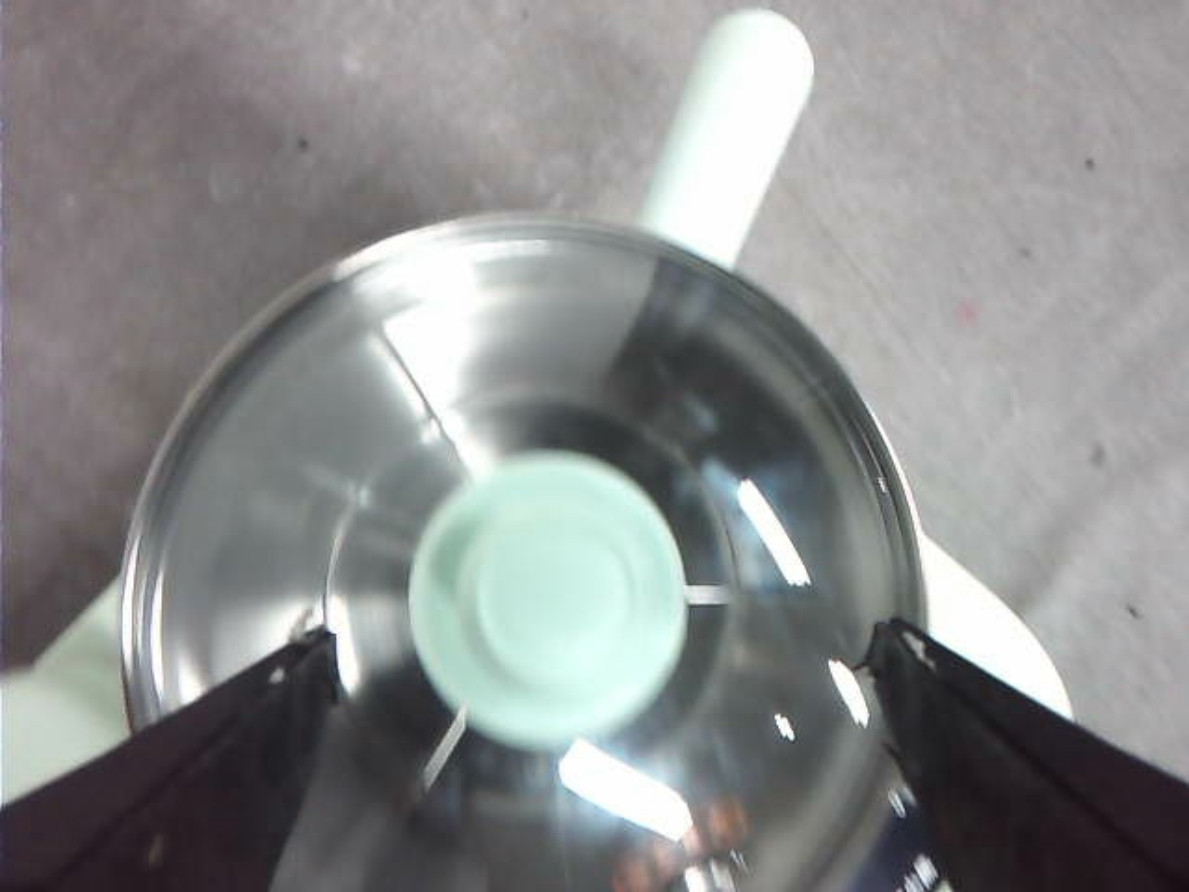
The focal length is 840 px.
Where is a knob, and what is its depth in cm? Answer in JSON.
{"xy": [547, 599], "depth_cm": 12.7}
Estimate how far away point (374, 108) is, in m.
0.334
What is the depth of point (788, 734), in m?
0.178
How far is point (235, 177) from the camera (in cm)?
32.3
